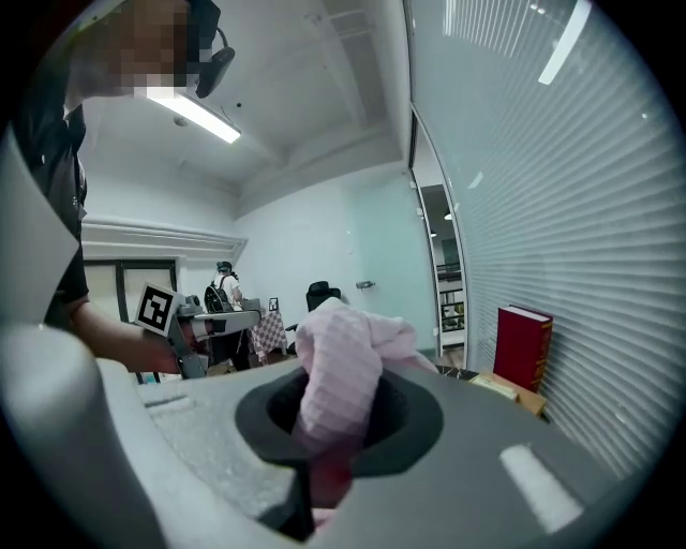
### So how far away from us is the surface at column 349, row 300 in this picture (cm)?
approx. 209.8cm

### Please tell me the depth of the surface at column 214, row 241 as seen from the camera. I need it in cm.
approx. 230.7cm

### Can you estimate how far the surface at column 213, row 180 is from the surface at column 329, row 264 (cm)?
approx. 284.6cm

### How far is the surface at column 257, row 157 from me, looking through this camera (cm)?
approx. 233.5cm

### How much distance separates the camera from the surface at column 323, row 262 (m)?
approx. 2.201m

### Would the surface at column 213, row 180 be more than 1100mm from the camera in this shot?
yes

